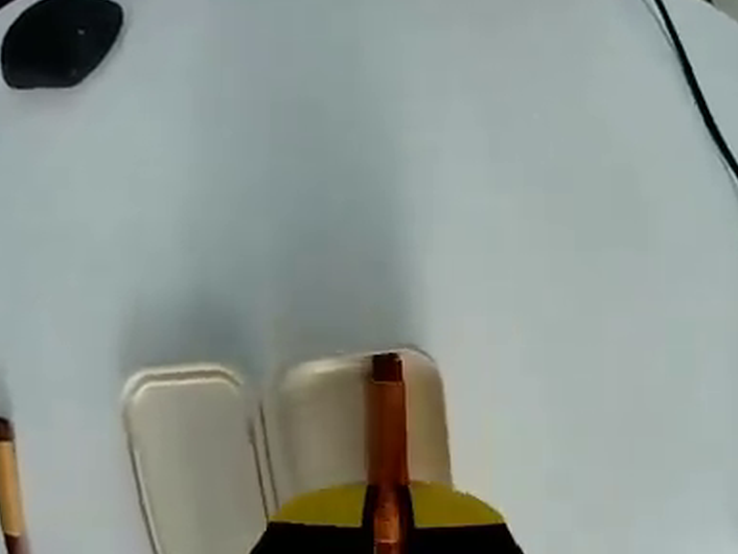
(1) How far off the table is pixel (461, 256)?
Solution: approximately 0.0 cm
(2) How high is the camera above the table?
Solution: approximately 14.5 cm
